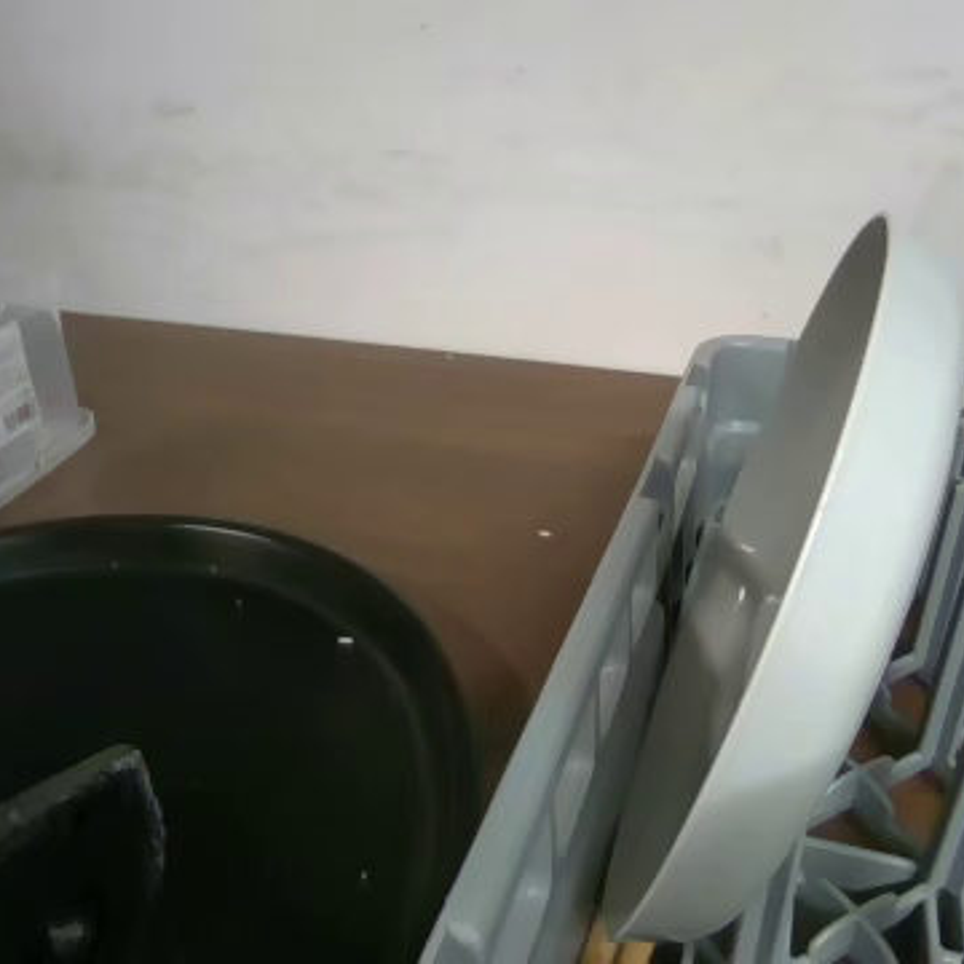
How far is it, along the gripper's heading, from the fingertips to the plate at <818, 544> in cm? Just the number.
5.4

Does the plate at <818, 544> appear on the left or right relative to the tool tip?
right

